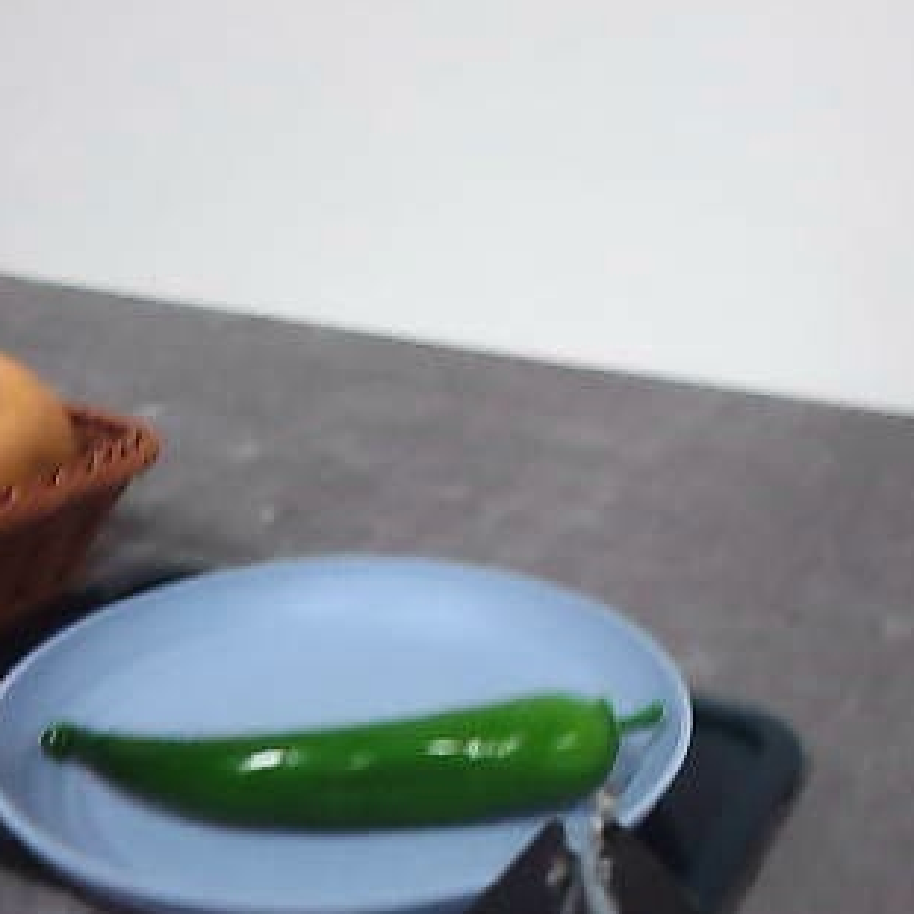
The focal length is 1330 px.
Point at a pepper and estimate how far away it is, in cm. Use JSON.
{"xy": [520, 753], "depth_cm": 36.6}
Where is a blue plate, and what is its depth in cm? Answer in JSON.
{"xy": [331, 641], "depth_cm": 46.8}
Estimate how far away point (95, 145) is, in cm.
86.4
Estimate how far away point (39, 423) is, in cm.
44.3
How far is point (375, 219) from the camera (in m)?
0.82
